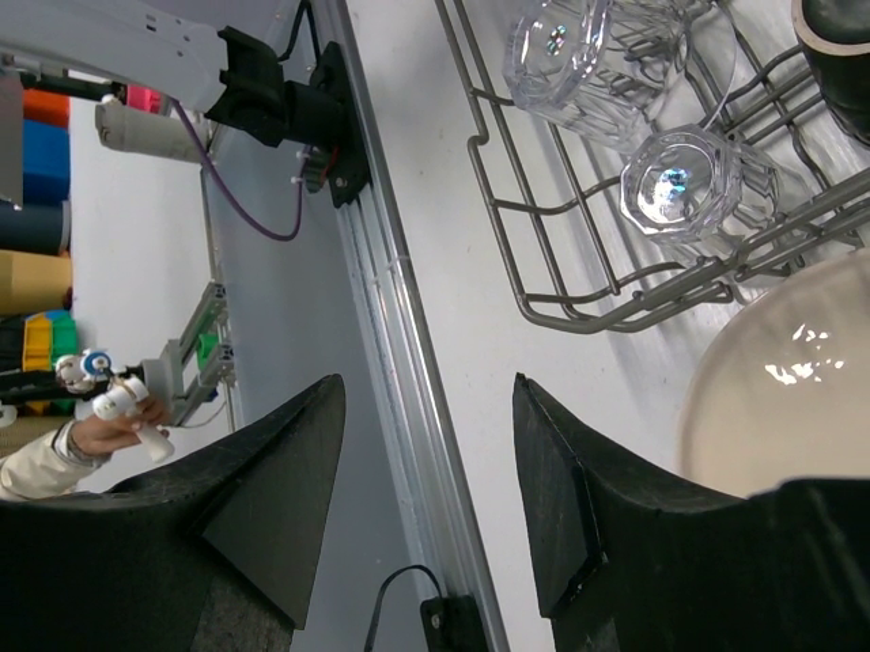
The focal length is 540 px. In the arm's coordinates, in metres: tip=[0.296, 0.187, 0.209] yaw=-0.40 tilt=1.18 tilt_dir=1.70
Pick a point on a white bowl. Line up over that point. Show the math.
White bowl: at (778, 401)
Where the gripper would land: (732, 371)
Offset right in the picture ≈ 0.021 m
Offset up in the picture ≈ -0.013 m
Picture right, in the arm's axes = (cos(yaw), sin(yaw)) = (cos(-0.40), sin(-0.40)) = (0.921, -0.389)
Picture up, in the arm's axes = (-sin(yaw), cos(yaw)) = (0.389, 0.921)
Move = offset right · picture right + offset up · picture up = 0.021 · (0.921, -0.389) + (-0.013) · (0.389, 0.921) = (0.014, -0.020) m
Goal = tip + move = (0.296, 0.187) + (0.014, -0.020) = (0.310, 0.167) m
Length of the move = √(0.014² + (-0.020)²) = 0.024 m
Lined up before the move (within 0.02 m)? 0.024 ≥ 0.02, so no
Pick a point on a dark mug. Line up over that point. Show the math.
Dark mug: at (832, 27)
Where the gripper would land: (732, 371)
Offset right in the picture ≈ 0.069 m
Offset up in the picture ≈ 0.115 m
Picture right, in the arm's axes = (cos(yaw), sin(yaw)) = (cos(-0.40), sin(-0.40)) = (0.921, -0.389)
Picture up, in the arm's axes = (-sin(yaw), cos(yaw)) = (0.389, 0.921)
Move = offset right · picture right + offset up · picture up = 0.069 · (0.921, -0.389) + 0.115 · (0.389, 0.921) = (0.108, 0.079) m
Goal = tip + move = (0.296, 0.187) + (0.108, 0.079) = (0.404, 0.266) m
Length of the move = √(0.108² + 0.079²) = 0.134 m
Lined up before the move (within 0.02 m)? 0.134 ≥ 0.02, so no
